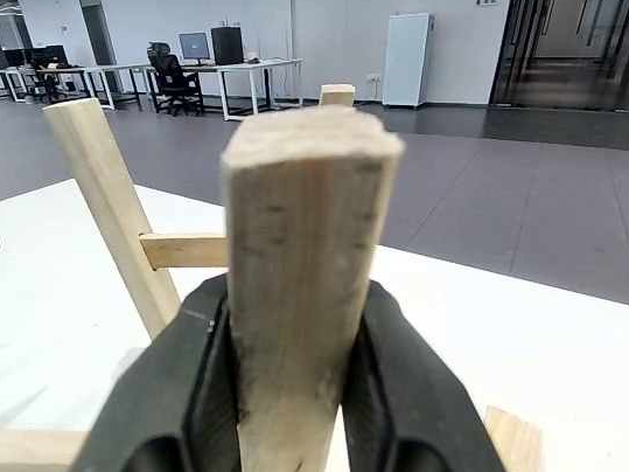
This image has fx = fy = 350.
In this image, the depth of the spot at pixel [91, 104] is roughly 0.159 metres.
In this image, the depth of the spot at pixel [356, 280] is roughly 0.062 metres.
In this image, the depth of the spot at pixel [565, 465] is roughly 0.220 metres.
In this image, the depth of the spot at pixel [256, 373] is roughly 0.069 metres.
